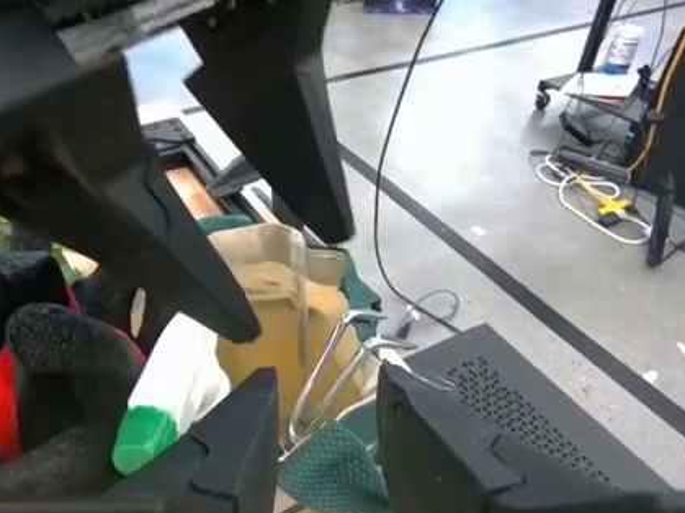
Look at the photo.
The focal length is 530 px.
[request] Would the gripper still be short of the red-and-black glove at pixel (7, 378) after advancing 25 millimetres in the direction it points? (yes/no)
[reply] Yes
[request] Lateral shift needed to align the end effector with the red-and-black glove at pixel (7, 378)? Report lengths in millimeters. Number only. Count right as positive.
[reply] -91
